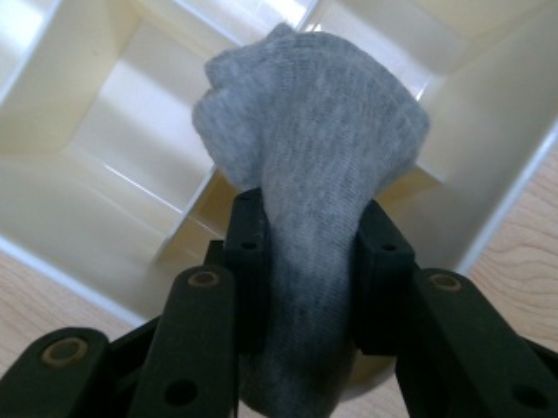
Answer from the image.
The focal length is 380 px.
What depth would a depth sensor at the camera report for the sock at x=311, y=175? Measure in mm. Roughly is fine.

The sock at x=311, y=175 has a depth from the camera of 82 millimeters.

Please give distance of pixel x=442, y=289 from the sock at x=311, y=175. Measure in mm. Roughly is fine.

Pixel x=442, y=289 and the sock at x=311, y=175 are 34 millimeters apart.

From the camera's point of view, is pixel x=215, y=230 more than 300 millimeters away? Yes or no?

no

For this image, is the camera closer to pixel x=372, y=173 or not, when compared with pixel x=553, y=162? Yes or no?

yes

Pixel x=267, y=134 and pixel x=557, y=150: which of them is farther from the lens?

Of pixel x=267, y=134 and pixel x=557, y=150, the one sitting further away is pixel x=557, y=150.

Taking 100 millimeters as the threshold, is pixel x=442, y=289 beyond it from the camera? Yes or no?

no

